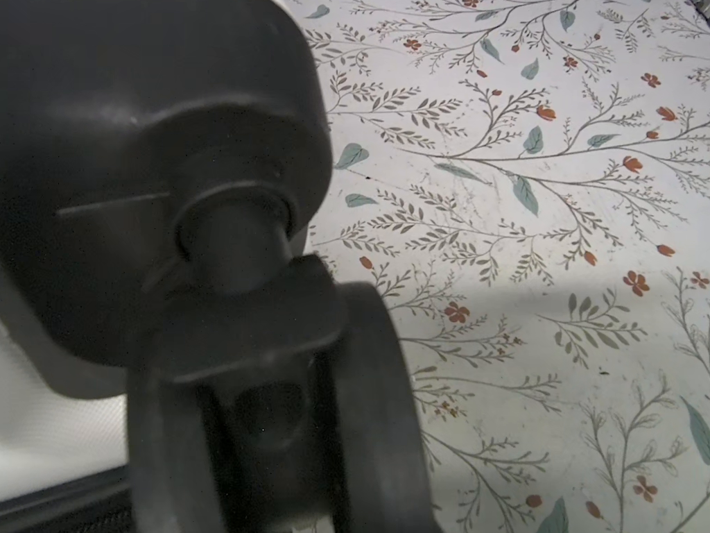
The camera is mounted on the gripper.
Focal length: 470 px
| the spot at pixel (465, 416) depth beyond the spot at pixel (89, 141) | 205 millimeters |
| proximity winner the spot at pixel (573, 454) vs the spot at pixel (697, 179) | The spot at pixel (573, 454) |
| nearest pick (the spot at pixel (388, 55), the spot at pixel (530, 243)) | The spot at pixel (530, 243) |
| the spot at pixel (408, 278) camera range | 312 millimeters |
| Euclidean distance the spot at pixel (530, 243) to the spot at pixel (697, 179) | 160 millimeters |
